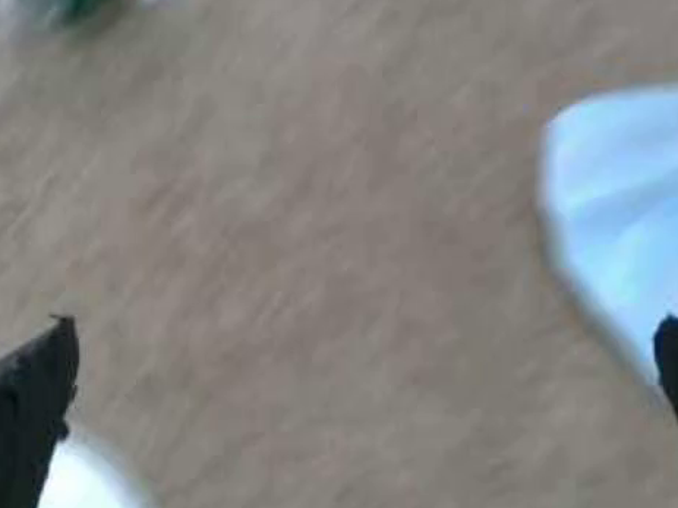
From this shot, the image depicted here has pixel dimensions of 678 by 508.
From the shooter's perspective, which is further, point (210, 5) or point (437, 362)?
point (210, 5)

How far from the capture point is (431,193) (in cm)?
36.3

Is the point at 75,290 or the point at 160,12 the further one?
the point at 160,12

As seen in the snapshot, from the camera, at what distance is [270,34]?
1.370 ft

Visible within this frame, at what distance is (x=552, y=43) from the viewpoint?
1.438 ft

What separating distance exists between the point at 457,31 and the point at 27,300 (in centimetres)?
27.0

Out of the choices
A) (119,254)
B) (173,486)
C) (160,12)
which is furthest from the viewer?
(160,12)

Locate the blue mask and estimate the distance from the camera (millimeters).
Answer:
(647, 218), 348 millimeters

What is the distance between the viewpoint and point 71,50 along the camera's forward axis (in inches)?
15.48

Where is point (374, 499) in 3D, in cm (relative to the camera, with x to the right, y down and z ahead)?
(1.3, 7.2, 27.3)

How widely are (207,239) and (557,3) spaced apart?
26.1cm

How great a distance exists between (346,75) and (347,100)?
0.055ft

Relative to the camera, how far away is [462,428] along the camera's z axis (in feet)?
0.96

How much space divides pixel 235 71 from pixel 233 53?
12 mm

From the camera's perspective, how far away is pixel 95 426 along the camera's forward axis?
27.6 centimetres

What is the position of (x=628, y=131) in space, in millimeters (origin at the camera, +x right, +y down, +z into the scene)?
(141, -44, 357)

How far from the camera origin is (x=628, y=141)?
0.36 metres

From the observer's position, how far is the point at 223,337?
30.6 cm
